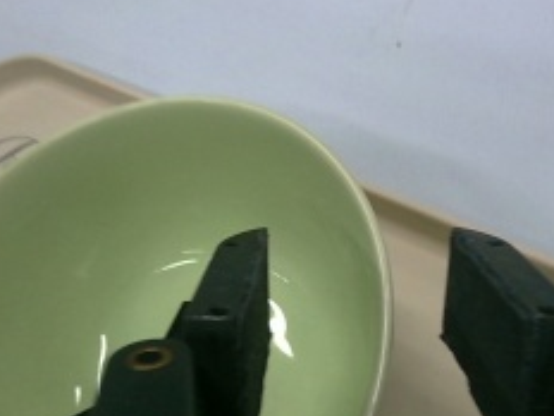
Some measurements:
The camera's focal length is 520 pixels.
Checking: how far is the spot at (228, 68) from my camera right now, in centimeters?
The spot at (228, 68) sits about 23.7 centimeters away.
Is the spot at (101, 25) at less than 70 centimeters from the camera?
yes
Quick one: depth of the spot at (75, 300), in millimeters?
Approximately 155 millimeters.
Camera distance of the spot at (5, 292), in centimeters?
It's roughly 14.4 centimeters from the lens.
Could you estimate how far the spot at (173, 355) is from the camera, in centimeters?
7.0 centimeters from the camera.
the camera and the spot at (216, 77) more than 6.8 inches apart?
yes
